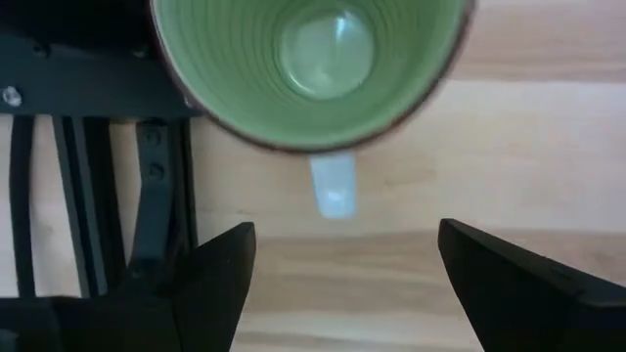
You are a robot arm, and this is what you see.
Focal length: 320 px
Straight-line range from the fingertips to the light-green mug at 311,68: 4.5 inches.
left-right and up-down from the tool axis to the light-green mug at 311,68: 0.5 inches left, 2.1 inches up.
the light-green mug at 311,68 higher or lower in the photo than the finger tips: Higher.
